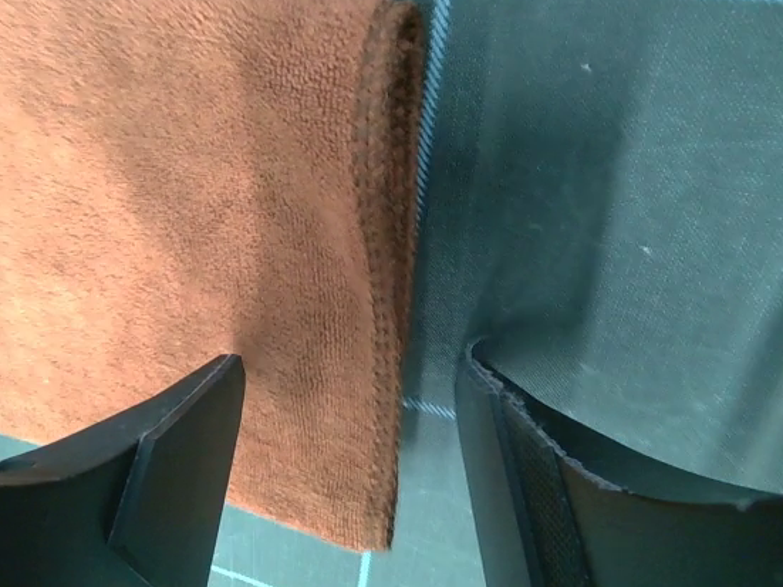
what's the side-to-side gap from the fingers to the brown towel seen at (158, 165)
4.7 cm left
What's the approach-axis offset to the brown towel seen at (158, 165) from the fingertips?
3.4 cm
